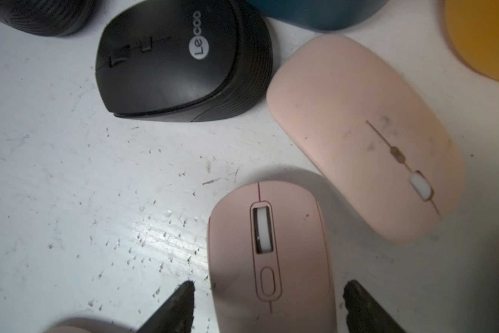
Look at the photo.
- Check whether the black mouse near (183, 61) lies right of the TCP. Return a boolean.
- False
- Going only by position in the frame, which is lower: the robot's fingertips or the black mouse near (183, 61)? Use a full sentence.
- In the frame, the robot's fingertips appear lower than the black mouse near (183, 61).
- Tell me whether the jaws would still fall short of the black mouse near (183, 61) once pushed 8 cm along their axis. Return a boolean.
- False
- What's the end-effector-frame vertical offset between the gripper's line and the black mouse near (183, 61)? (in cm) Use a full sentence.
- Looking through the wrist camera, the vertical separation between the gripper's forward line and the black mouse near (183, 61) is 9.1 cm up.
